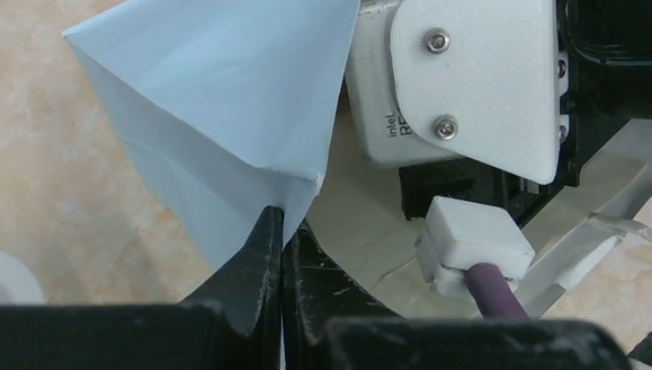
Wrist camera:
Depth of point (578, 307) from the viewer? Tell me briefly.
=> Point (578, 307) is at a depth of 385 millimetres.
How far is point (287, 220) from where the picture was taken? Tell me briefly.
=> The z-distance from the camera to point (287, 220) is 130 millimetres.
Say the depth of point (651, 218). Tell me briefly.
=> Measured from the camera, point (651, 218) is 421 millimetres away.
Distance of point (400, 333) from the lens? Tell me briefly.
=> The camera is separated from point (400, 333) by 34 millimetres.
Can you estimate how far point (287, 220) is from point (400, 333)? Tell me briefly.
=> Taking depth into account, point (400, 333) and point (287, 220) are 98 millimetres apart.
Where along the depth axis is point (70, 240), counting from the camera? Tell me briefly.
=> The range from the camera to point (70, 240) is 328 millimetres.
